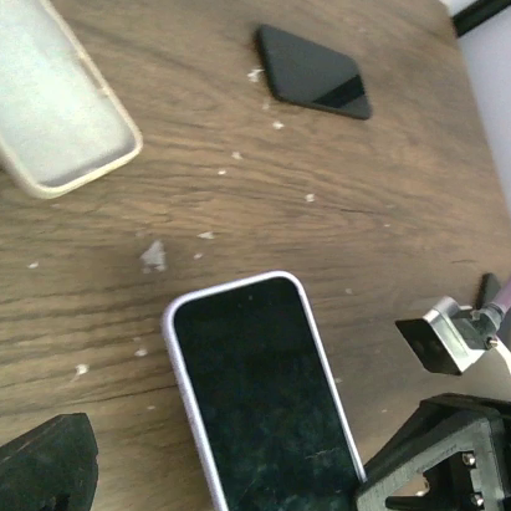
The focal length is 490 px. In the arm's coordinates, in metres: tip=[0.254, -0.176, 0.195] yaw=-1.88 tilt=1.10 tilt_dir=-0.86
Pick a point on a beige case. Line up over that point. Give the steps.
Beige case: at (29, 85)
Where the gripper would land: (22, 467)
Gap right in the image: about -0.042 m
Gap up in the image: about 0.190 m
Image right, in the arm's axes = (cos(yaw), sin(yaw)) = (cos(-1.88), sin(-1.88)) = (-0.304, -0.953)
Image up, in the arm's axes = (-sin(yaw), cos(yaw)) = (0.953, -0.304)
Move = gap right * image right + gap up * image up = -0.042 * (-0.304, -0.953) + 0.190 * (0.953, -0.304) = (0.194, -0.018) m
Target = tip + move = (0.254, -0.176) + (0.194, -0.018) = (0.448, -0.194) m
Length of the move = sqrt(0.194^2 + (-0.018)^2) = 0.195 m
Lined up before moving (within 0.02 m)? 0.195 >= 0.02, so no
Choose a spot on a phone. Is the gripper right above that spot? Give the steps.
Phone: at (265, 409)
Where the gripper would land: (22, 467)
Gap right in the image: about 0.084 m
Gap up in the image: about 0.027 m
Image right, in the arm's axes = (cos(yaw), sin(yaw)) = (cos(-1.88), sin(-1.88)) = (-0.304, -0.953)
Image up, in the arm's axes = (-sin(yaw), cos(yaw)) = (0.953, -0.304)
Move = gap right * image right + gap up * image up = 0.084 * (-0.304, -0.953) + 0.027 * (0.953, -0.304) = (0.000, -0.088) m
Target = tip + move = (0.254, -0.176) + (0.000, -0.088) = (0.254, -0.264) m
Length of the move = sqrt(0.000^2 + (-0.088)^2) = 0.088 m
Lined up (within 0.02 m)? 0.088 >= 0.02, so no
